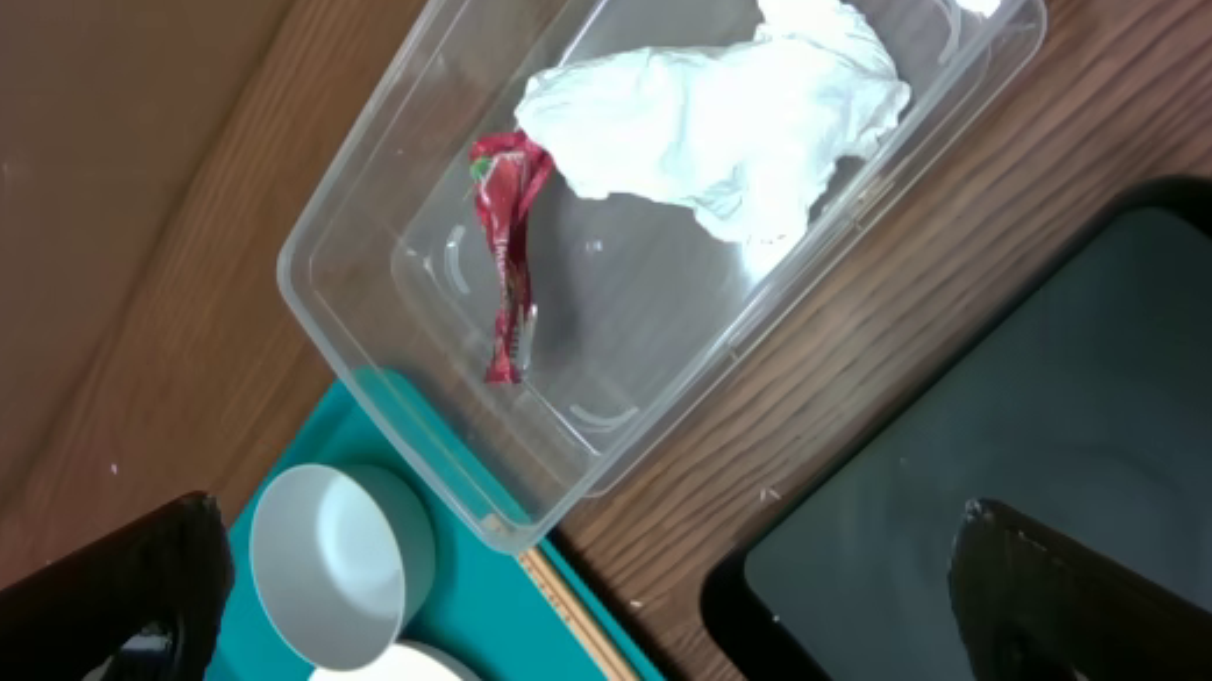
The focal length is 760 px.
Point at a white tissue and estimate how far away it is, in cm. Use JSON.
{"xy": [710, 131], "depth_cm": 33.7}
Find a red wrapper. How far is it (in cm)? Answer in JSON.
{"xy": [508, 159], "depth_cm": 39.8}
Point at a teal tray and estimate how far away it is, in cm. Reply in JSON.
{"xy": [487, 619], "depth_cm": 44.4}
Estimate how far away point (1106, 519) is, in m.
0.306
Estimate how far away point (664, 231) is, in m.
0.388
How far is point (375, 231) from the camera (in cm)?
41.2
